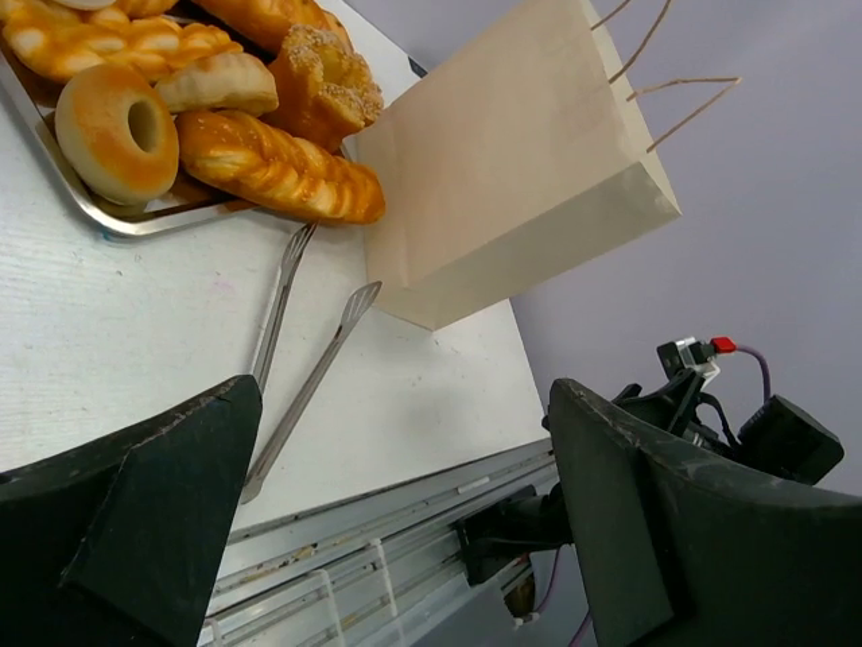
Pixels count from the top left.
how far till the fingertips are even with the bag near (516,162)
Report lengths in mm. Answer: about 350 mm
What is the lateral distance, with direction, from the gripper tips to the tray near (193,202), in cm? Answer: left: 18.5 cm
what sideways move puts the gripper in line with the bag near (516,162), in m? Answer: right: 0.092 m
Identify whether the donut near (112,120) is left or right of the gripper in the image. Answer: left
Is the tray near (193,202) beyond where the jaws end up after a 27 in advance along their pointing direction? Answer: no
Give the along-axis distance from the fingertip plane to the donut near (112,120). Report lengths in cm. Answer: about 24.5 cm
